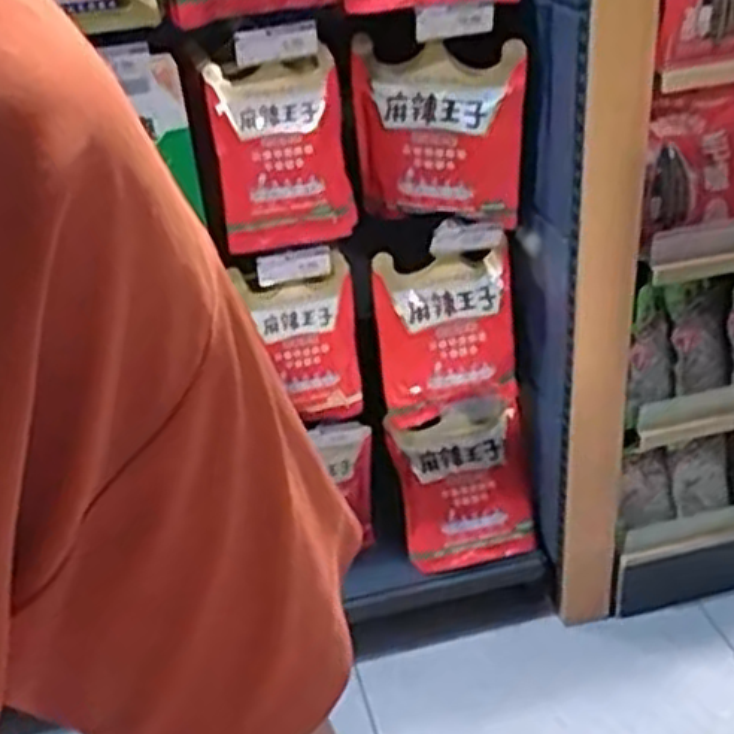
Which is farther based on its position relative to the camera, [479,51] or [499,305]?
[499,305]

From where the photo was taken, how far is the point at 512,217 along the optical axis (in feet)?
4.702

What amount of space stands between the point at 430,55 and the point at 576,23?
198 millimetres

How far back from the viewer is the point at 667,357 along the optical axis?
1516 mm

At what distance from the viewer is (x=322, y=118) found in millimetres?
1387

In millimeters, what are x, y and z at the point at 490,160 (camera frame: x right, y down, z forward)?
(171, -287, 1394)

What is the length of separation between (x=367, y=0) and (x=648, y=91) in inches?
14.40

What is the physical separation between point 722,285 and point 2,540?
1384 millimetres

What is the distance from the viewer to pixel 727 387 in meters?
1.580

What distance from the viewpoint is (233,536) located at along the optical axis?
0.914ft

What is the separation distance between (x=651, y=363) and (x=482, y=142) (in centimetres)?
42.9

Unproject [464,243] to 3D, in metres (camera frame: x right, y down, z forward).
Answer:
(0.143, -0.180, 1.463)

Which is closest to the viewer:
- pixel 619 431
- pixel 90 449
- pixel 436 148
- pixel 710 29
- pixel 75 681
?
pixel 90 449

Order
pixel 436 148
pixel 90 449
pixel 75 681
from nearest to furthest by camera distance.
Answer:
pixel 90 449
pixel 75 681
pixel 436 148

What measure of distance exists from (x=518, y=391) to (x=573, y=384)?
8.7 centimetres

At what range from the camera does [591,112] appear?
1.246 m

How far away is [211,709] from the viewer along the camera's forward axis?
0.306 metres

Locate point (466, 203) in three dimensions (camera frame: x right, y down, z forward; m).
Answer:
(0.142, -0.234, 1.436)

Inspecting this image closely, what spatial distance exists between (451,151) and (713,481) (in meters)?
0.745

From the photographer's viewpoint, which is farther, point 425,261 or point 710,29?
point 425,261

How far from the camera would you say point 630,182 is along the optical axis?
1.294 meters

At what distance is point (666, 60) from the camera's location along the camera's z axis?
1245 mm

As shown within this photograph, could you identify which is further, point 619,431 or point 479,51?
point 619,431
